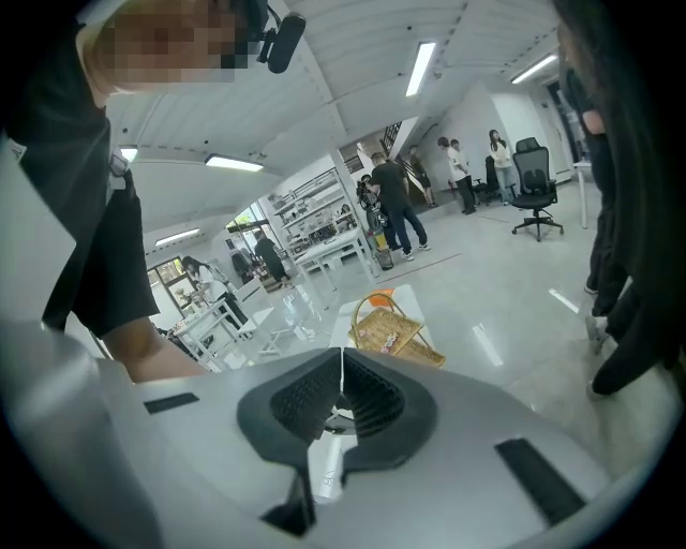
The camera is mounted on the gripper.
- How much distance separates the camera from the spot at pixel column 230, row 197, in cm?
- 341.7 centimeters from the camera.
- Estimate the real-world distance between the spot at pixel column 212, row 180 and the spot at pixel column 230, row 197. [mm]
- That's roughly 1139 millimeters.
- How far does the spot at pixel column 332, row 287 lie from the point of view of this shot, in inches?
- The spot at pixel column 332, row 287 sits about 99.1 inches away.
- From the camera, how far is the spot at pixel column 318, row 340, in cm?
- About 155.5 centimeters.
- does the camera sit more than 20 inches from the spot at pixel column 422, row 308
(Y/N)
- Y
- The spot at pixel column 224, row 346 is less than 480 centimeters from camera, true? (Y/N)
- Y
